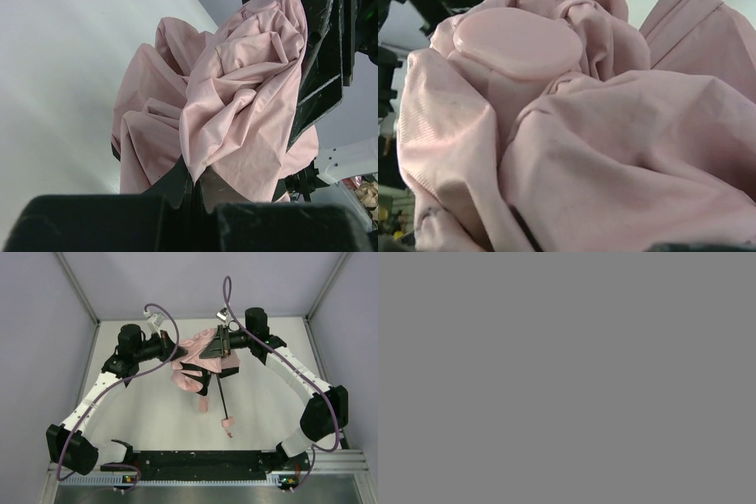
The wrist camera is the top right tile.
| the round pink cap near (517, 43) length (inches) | 1 |
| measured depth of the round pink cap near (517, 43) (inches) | 3 |
